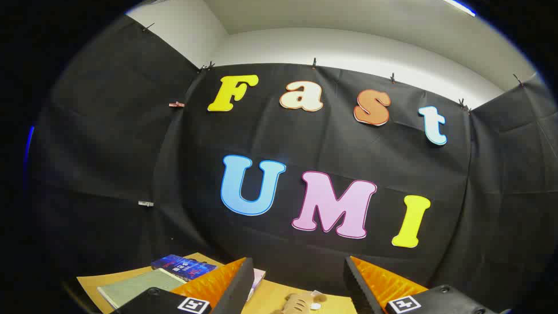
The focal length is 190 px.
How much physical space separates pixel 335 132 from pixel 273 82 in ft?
1.86

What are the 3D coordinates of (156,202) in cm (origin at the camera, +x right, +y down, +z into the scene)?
(-85.9, 31.3, 106.3)

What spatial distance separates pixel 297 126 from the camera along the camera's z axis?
3.251 feet

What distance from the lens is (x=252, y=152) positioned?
3.331 ft

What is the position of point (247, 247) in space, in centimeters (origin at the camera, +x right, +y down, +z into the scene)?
(-17.9, 52.9, 86.6)

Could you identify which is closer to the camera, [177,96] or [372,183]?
[372,183]

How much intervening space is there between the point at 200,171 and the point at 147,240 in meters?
0.66

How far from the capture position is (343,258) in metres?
0.72

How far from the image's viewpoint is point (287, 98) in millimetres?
1071

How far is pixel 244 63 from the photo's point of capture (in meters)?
1.34

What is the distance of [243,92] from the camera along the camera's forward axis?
117.5cm

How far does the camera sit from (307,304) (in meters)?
0.45

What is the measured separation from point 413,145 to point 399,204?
1.201ft

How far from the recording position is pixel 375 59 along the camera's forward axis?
1058 mm

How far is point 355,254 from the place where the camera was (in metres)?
0.71

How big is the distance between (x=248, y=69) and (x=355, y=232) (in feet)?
4.58

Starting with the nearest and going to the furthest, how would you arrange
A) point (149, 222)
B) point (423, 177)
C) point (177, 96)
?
point (423, 177) → point (149, 222) → point (177, 96)

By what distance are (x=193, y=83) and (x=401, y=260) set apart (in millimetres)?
2010

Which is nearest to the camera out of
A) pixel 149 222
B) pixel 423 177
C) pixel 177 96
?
pixel 423 177

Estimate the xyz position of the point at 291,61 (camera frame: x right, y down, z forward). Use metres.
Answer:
(0.065, -0.819, 1.220)

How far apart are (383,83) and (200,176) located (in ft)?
4.23

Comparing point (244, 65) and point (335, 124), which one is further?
point (244, 65)
